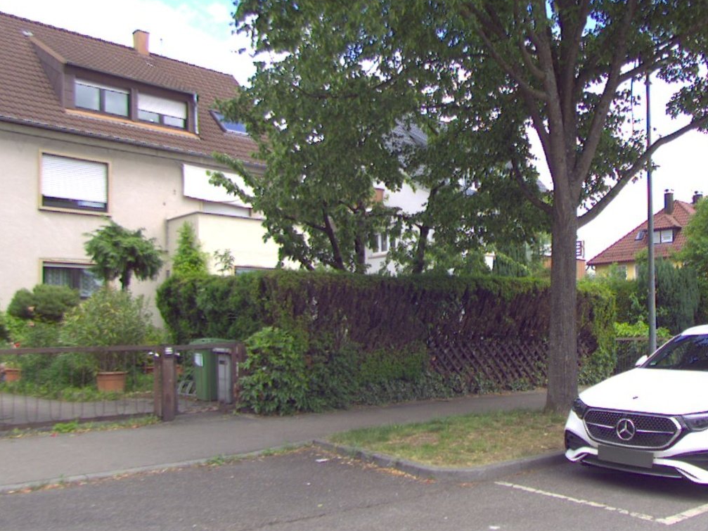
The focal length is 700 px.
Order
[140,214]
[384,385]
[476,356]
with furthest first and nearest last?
[140,214]
[476,356]
[384,385]

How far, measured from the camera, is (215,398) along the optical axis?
36.2ft

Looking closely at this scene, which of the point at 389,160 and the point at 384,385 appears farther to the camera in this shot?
the point at 384,385

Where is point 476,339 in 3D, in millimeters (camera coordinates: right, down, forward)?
(2333, 1348, 13060)

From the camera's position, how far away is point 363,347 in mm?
11791

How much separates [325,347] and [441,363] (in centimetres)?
264

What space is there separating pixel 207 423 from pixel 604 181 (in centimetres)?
704

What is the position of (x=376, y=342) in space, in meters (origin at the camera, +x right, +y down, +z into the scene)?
(0.39, 1.24, 11.60)

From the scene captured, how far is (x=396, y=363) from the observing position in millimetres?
11744

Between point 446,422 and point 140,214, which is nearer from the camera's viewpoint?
point 446,422

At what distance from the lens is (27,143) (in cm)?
2041

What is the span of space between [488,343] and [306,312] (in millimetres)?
4109

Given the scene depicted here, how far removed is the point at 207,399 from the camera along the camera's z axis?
38.0 feet

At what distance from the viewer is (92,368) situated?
40.7 ft

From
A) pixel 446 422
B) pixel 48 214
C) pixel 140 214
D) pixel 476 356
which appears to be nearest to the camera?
pixel 446 422

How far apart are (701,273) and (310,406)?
16414mm

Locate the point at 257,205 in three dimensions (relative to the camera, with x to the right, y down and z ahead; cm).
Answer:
(-169, -101, 1287)

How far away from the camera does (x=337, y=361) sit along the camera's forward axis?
11.1m

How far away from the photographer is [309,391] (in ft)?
35.4

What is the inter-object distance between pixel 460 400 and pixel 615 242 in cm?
4768

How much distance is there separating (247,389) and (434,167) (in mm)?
4817

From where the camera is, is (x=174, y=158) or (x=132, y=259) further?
(x=174, y=158)

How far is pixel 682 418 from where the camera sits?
559 centimetres
